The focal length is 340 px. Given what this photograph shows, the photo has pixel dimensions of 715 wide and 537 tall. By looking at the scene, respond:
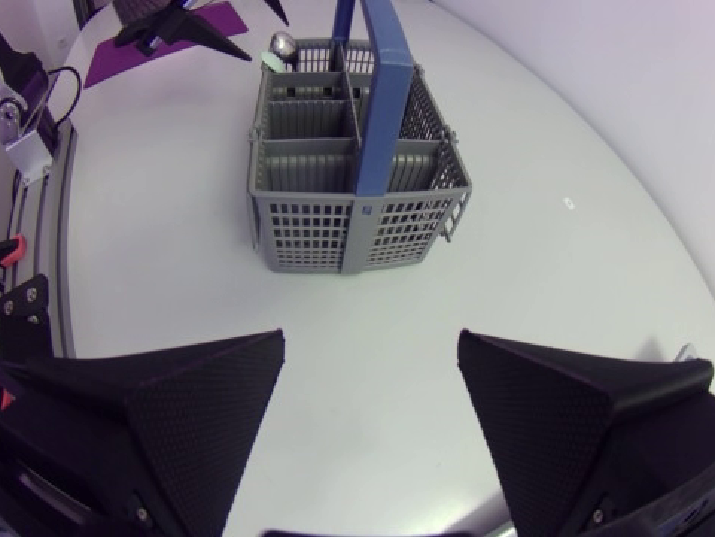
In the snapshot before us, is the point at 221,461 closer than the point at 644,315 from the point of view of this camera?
Yes

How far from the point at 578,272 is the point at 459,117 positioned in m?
0.278

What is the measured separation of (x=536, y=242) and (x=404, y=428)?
25.9cm

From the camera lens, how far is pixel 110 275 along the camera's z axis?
0.913 ft

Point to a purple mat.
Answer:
(136, 54)

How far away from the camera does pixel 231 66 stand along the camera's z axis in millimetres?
452

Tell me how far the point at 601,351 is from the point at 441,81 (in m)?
0.472

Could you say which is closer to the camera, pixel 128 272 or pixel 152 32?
pixel 152 32

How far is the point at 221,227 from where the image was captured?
318 mm

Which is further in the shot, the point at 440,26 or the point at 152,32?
the point at 440,26

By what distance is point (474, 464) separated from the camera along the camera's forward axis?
0.243 meters

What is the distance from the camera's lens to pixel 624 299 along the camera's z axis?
0.339 meters

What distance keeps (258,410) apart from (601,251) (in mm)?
453

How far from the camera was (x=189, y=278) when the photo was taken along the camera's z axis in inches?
11.44

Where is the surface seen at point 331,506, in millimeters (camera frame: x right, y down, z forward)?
(-23, 187, 218)

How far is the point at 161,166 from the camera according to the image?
345mm

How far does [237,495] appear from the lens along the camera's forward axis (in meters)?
0.212

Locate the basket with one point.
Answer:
(352, 164)

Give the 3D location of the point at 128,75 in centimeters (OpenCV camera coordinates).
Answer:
(-41.8, -33.6, 43.1)
